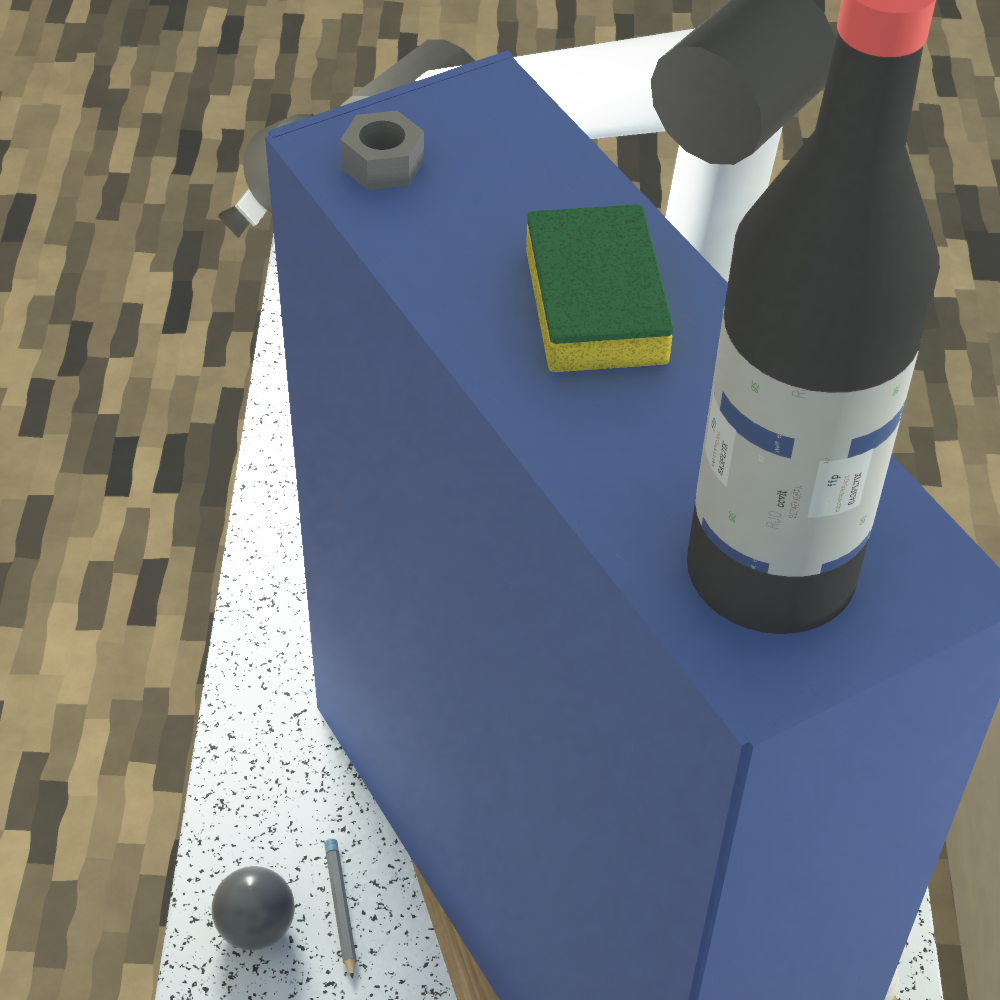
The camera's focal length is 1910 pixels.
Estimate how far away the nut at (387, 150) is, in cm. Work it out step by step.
True size ≈ 4.3 cm
Opposite edges: (341, 150), (423, 150)
Apparent size = 423 - 341 = 82 px
Distance from the camera = focal length × true size / apparent size = 1910 × 4.3 / 82 = 100.2 cm
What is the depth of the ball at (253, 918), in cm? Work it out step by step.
True size ≈ 5.6 cm
Opposite edges: (253, 866), (253, 950)
Apparent size = 950 - 866 = 84 px
Distance from the camera = focal length × true size / apparent size = 1910 × 5.6 / 84 = 127.3 cm
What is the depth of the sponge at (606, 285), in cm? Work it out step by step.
True size ≈ 6.2 cm
Opposite edges: (535, 299), (660, 276)
Apparent size = √((660 - 535)² + (299 - 276)²) = 127 px
Distance from the camera = focal length × true size / apparent size = 1910 × 6.2 / 127 = 93.2 cm
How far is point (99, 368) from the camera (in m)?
2.964
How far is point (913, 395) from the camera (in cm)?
296.2
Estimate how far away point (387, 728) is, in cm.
128.6
